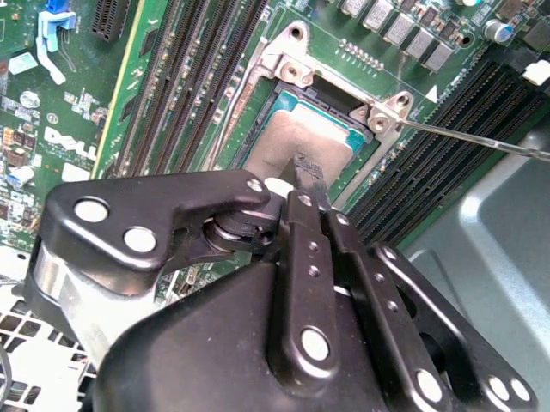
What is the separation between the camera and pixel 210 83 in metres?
0.147

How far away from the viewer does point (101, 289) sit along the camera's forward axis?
0.224ft

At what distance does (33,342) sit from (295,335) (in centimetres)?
25.2

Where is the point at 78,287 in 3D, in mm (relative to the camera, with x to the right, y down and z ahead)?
(-38, 16, 66)

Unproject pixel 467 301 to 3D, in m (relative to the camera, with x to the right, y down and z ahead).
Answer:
(0.090, 0.045, 0.156)

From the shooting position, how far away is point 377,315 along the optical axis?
8.1 centimetres

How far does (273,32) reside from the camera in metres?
0.136

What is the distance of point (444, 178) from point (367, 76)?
0.068m

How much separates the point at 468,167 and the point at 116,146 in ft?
0.552

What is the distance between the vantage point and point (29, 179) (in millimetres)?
180

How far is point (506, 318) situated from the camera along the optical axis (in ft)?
0.451

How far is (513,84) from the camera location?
0.470ft

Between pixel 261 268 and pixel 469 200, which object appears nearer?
pixel 261 268

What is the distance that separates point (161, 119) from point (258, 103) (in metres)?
0.045

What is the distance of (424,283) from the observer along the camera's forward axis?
113mm

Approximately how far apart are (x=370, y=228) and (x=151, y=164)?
12.3 cm

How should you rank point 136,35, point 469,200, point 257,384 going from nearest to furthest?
point 257,384, point 136,35, point 469,200

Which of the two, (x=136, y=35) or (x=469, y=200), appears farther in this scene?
(x=469, y=200)

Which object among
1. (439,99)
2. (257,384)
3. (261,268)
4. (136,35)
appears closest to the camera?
(257,384)

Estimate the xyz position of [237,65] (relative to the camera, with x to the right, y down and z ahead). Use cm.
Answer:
(-1.5, -5.9, 14.3)

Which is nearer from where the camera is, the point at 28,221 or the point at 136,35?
the point at 136,35

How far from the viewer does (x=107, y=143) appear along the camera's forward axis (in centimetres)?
13.6

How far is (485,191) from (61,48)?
8.28 inches
